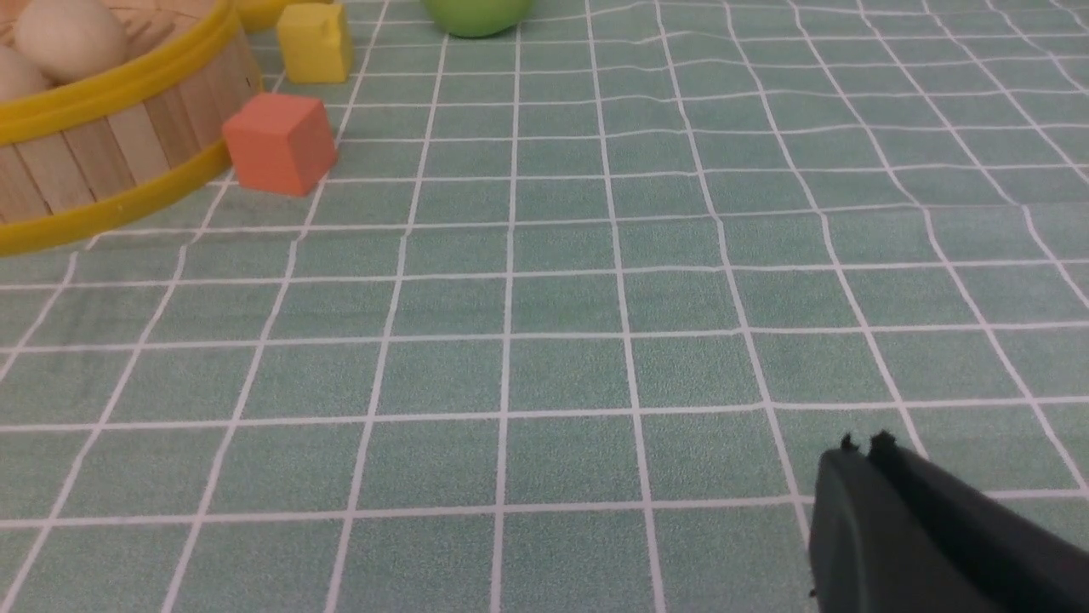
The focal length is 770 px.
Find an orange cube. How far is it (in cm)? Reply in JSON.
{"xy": [277, 134], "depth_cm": 36.3}
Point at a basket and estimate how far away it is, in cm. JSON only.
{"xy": [111, 141], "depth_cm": 34.8}
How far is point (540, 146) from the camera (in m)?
0.398
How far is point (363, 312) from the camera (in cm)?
31.5
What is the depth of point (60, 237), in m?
0.355
